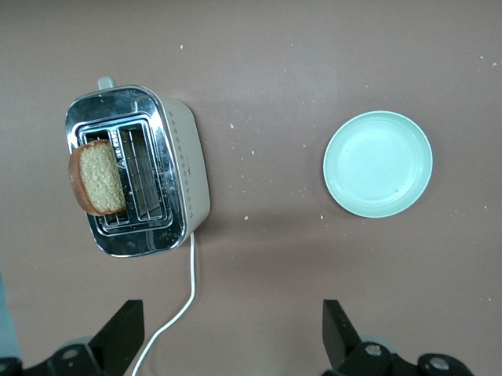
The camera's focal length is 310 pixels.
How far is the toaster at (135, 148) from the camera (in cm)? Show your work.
Real size ≈ 24.3 cm
Opposite edges: (119, 86), (161, 251)
Apparent size = √((161 − 119)² + (251 − 86)²) = 170 px
Depth = focal length × real size ÷ apparent size = 310 × 24.3 ÷ 170 = 44.3 cm
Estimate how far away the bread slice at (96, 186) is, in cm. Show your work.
Real size ≈ 10.0 cm
Opposite edges: (87, 144), (103, 214)
Apparent size = √((103 − 87)² + (214 − 144)²) = 72 px
Depth = focal length × real size ÷ apparent size = 310 × 10.0 ÷ 72 = 43.1 cm
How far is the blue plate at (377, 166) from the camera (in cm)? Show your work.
Real size ≈ 19.8 cm
Opposite edges: (323, 164), (432, 164)
Apparent size = 432 − 323 = 109 px
Depth = focal length × real size ÷ apparent size = 310 × 19.8 ÷ 109 = 56.3 cm
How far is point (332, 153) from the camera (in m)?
0.575
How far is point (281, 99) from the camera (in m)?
0.577
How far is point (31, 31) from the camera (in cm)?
59.3
